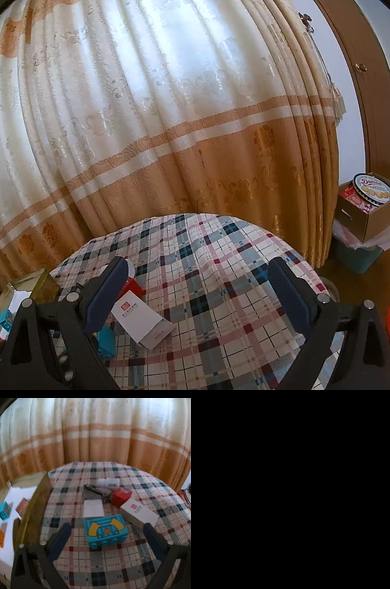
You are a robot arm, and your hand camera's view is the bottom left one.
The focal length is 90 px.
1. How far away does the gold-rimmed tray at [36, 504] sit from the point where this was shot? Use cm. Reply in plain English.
The gold-rimmed tray at [36, 504] lies at roughly 13.6 cm from the camera.
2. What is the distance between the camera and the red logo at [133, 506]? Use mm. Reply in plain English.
Measured from the camera, the red logo at [133, 506] is 174 mm away.
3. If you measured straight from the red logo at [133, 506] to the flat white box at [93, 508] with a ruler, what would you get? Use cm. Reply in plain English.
From the red logo at [133, 506] to the flat white box at [93, 508] it is 7.9 cm.
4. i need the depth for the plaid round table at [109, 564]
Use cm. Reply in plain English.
In this image, the depth of the plaid round table at [109, 564] is roughly 11.4 cm.
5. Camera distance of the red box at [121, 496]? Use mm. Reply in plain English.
The red box at [121, 496] appears at a camera distance of 185 mm.
